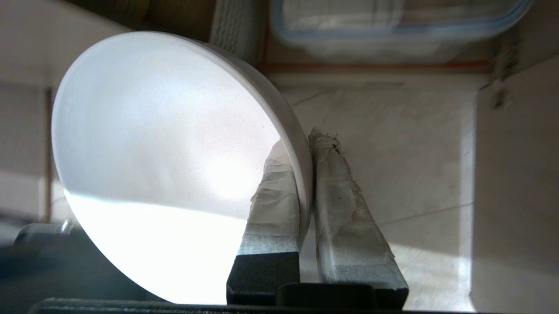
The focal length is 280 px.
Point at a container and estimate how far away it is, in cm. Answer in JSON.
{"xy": [354, 31], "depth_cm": 34.8}
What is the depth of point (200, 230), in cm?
14.6
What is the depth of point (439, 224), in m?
0.600
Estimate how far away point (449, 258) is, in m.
0.598
